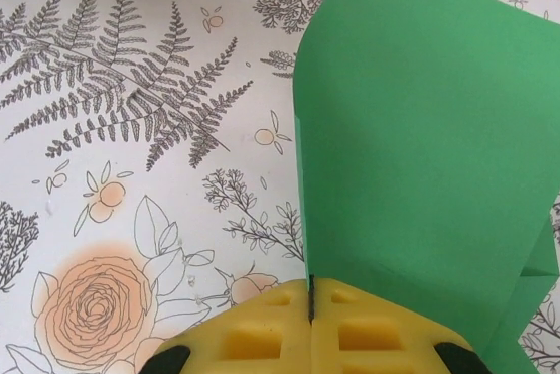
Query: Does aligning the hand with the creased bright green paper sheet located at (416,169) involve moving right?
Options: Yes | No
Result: Yes
